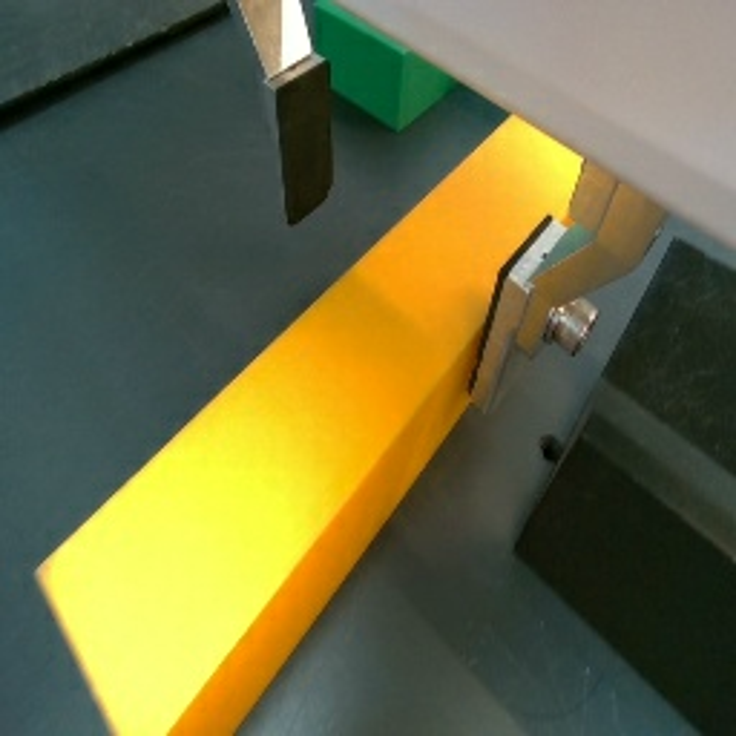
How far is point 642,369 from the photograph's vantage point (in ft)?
0.475

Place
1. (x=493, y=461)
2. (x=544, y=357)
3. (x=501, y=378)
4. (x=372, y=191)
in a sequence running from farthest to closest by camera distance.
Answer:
(x=372, y=191), (x=544, y=357), (x=493, y=461), (x=501, y=378)

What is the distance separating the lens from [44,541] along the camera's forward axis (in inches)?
5.02

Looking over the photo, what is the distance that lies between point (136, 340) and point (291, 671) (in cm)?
10.4

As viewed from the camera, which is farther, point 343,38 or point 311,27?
point 311,27

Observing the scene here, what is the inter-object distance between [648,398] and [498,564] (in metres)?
0.066

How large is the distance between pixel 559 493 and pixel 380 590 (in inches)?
2.02

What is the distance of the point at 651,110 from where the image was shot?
4.9 centimetres

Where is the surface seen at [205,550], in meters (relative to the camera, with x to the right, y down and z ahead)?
(-0.031, 0.027, 0.090)

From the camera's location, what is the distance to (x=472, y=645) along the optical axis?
0.118 metres

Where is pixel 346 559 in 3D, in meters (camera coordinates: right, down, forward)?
(-0.003, 0.036, 0.116)

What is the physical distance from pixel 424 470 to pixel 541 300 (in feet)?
0.192

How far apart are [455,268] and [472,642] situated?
77 millimetres

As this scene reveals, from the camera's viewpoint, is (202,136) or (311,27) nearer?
(202,136)

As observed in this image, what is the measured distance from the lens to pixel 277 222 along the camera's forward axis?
19.5 centimetres

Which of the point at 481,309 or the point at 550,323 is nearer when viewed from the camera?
the point at 550,323

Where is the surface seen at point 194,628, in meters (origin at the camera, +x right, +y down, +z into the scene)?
(-0.031, 0.036, 0.083)

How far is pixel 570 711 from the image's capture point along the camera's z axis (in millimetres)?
111

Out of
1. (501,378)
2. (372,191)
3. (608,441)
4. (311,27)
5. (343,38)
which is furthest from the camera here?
(311,27)

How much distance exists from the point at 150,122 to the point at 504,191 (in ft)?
0.597

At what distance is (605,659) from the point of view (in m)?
0.117

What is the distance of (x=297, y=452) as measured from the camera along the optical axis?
0.332 feet

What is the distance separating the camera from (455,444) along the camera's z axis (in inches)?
5.75
